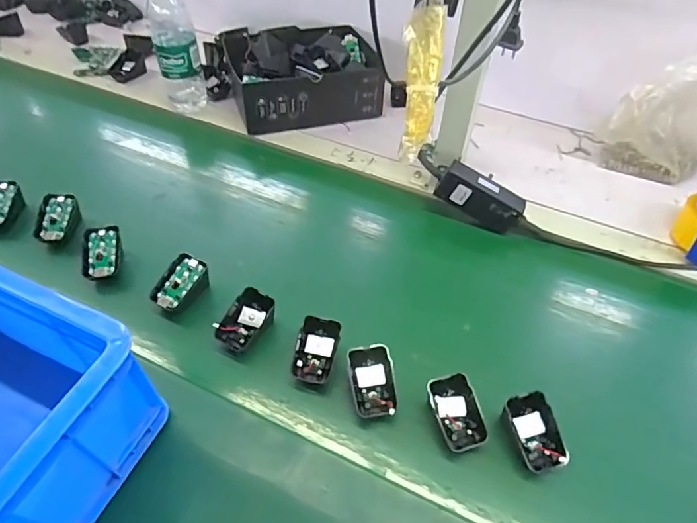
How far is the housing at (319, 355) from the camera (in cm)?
53.0
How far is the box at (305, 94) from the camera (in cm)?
86.3
